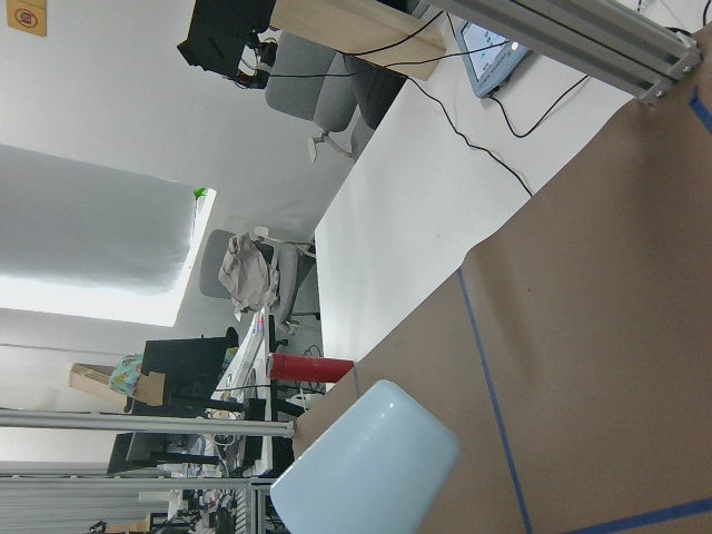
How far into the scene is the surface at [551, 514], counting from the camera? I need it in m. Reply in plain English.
I'd estimate 0.59 m.
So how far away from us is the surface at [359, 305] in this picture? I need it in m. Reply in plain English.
Maybe 1.39 m.
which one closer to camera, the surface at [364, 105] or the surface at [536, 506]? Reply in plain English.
The surface at [536, 506] is in front.
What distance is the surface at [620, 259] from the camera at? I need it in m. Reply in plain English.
The depth is 0.56 m.
